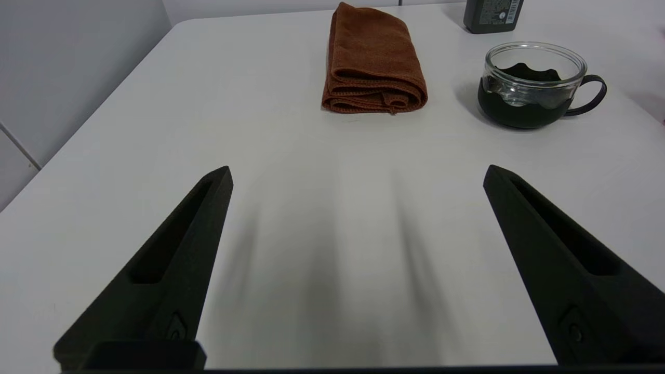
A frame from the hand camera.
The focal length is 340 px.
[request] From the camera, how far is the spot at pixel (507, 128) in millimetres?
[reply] roughly 297 millimetres
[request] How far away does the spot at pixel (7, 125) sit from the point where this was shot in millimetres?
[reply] roughly 277 millimetres
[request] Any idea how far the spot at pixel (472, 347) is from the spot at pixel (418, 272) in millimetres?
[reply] roughly 48 millimetres
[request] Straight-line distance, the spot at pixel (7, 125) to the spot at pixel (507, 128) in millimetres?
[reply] roughly 427 millimetres
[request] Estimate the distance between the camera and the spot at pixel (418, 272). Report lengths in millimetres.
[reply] roughly 198 millimetres
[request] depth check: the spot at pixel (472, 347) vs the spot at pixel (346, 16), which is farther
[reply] the spot at pixel (346, 16)
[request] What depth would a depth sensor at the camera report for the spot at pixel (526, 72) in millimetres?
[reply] roughly 298 millimetres
